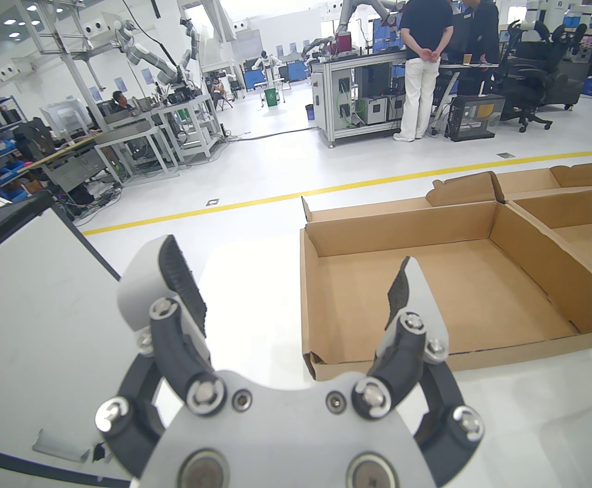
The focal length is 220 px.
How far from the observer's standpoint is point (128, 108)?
11.992 feet

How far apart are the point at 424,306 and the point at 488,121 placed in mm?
3703

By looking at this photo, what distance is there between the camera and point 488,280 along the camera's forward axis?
0.980 ft

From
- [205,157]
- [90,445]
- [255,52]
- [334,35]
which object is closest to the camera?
[90,445]

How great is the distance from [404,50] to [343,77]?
0.730 metres

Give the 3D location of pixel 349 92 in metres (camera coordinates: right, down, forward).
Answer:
(0.769, -1.948, 2.708)

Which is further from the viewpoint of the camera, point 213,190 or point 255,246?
point 213,190

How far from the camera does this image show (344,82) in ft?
8.631

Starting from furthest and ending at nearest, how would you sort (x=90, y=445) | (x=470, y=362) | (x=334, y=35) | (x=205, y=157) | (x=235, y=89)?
(x=235, y=89) → (x=205, y=157) → (x=334, y=35) → (x=90, y=445) → (x=470, y=362)

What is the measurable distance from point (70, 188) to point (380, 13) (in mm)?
4485

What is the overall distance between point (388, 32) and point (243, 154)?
271.0 centimetres

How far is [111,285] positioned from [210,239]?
1434 mm

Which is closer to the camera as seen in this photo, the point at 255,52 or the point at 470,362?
the point at 470,362

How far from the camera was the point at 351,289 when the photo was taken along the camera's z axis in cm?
33.2

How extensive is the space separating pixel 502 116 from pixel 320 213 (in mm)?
3851

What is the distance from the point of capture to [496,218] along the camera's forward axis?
337 mm

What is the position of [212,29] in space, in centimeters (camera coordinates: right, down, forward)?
(-157.6, -446.5, 424.9)

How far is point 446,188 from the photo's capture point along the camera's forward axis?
1.532 ft

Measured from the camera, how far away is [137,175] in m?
3.540

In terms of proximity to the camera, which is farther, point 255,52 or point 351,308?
point 255,52

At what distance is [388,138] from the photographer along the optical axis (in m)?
2.876

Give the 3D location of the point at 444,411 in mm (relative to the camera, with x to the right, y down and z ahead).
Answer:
(48, 51, 64)

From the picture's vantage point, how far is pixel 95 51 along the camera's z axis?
288.2cm
